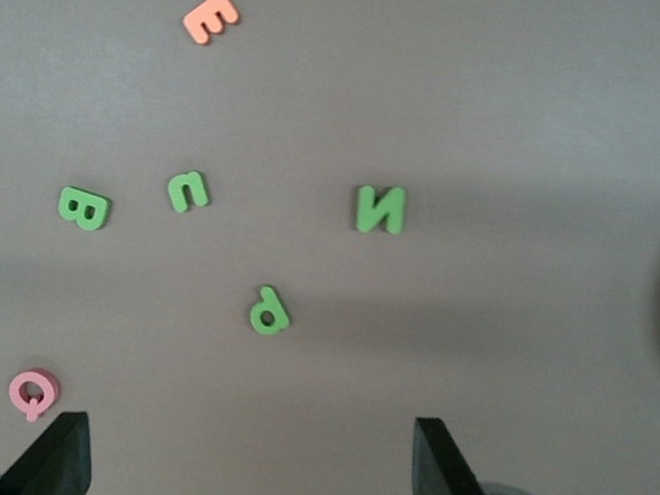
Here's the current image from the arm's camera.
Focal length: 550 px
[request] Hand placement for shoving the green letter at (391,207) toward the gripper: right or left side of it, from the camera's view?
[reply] right
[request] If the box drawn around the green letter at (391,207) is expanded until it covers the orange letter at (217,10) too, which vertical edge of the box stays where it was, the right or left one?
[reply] right
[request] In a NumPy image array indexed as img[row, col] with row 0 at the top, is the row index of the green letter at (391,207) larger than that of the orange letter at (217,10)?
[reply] yes
